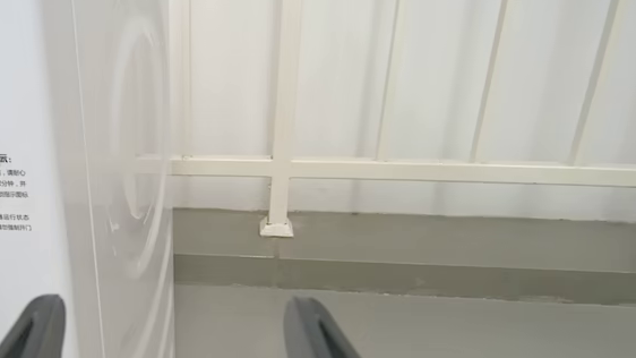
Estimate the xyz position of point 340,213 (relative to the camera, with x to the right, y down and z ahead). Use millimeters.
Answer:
(48, 87, 1465)

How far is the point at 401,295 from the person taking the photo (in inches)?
48.94

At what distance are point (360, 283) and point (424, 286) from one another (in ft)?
0.426

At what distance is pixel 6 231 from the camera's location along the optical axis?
29.0 centimetres

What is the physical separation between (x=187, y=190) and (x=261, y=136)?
228 millimetres

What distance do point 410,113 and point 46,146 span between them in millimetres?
1139

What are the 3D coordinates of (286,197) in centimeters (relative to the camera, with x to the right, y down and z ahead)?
(-7.3, 4.1, 129.4)

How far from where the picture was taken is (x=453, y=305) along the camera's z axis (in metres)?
1.228

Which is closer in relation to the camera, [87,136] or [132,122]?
[87,136]

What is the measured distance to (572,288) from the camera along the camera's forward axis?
127.1 cm

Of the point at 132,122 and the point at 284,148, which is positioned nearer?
the point at 132,122

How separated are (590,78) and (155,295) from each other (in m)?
1.088

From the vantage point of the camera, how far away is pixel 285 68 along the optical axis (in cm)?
120.7

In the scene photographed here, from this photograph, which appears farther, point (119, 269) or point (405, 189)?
point (405, 189)

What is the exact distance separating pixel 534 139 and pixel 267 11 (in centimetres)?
64.3

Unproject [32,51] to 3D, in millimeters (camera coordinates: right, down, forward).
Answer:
(-143, -68, 267)

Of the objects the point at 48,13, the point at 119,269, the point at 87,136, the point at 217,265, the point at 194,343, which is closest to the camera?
the point at 48,13

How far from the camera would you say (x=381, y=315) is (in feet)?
3.790

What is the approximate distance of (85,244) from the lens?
1.098 ft

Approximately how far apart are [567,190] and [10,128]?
1407mm

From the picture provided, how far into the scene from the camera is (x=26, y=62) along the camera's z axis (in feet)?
0.880

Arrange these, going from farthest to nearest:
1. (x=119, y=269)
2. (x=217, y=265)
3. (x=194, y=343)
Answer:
1. (x=217, y=265)
2. (x=194, y=343)
3. (x=119, y=269)

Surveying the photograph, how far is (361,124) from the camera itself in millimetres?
1365
